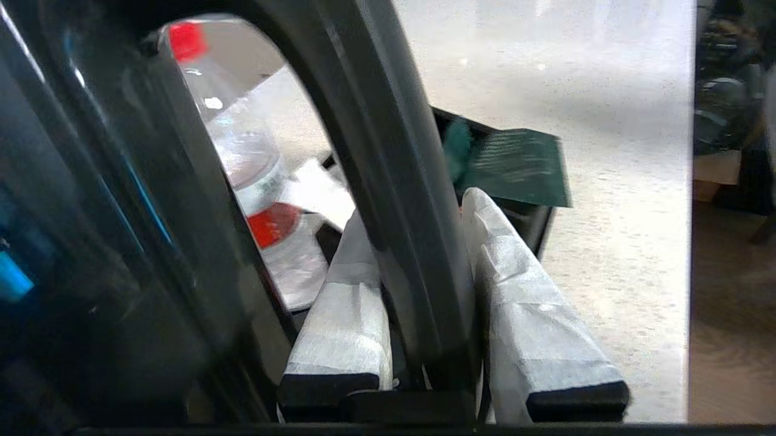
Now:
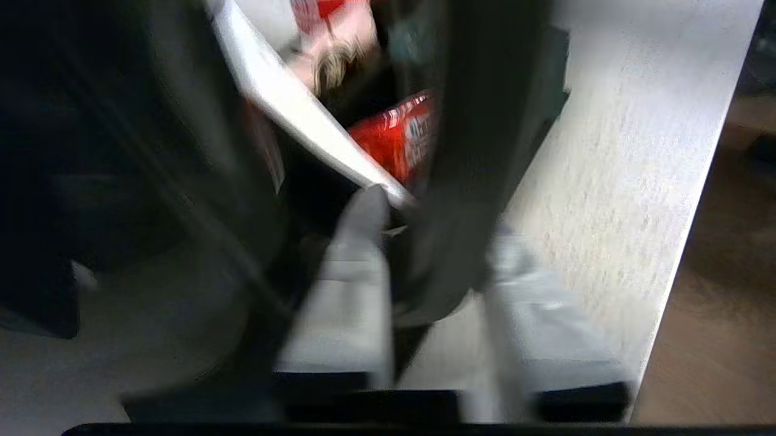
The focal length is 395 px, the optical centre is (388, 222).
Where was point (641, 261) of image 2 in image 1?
[655, 319]
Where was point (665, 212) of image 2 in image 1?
[664, 275]
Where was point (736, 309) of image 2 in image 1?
[748, 353]
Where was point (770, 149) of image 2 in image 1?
[731, 199]
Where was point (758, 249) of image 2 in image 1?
[750, 292]
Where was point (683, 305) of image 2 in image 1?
[697, 356]
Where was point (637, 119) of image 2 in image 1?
[621, 202]
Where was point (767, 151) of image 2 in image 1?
[729, 200]
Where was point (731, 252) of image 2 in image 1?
[726, 297]
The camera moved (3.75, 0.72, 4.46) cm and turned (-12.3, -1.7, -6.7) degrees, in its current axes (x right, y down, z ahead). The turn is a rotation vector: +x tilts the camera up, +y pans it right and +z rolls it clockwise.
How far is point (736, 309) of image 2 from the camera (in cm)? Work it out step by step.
In image 1: (748, 353)
Lens distortion: small
With the camera's turn undone = (748, 353) rotated by (12.3, 1.7, 6.7) degrees = (736, 306)
Shift in y = 306 - 309 = -3 px, too small to triangulate
Estimated depth ≈ 90.5 cm
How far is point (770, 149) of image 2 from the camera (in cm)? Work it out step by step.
In image 1: (731, 199)
Lens distortion: small
With the camera's turn undone = (731, 199) rotated by (12.3, 1.7, 6.7) degrees = (767, 154)
Shift in y = 154 - 149 = 5 px, too small to triangulate
Estimated depth ≈ 105.7 cm
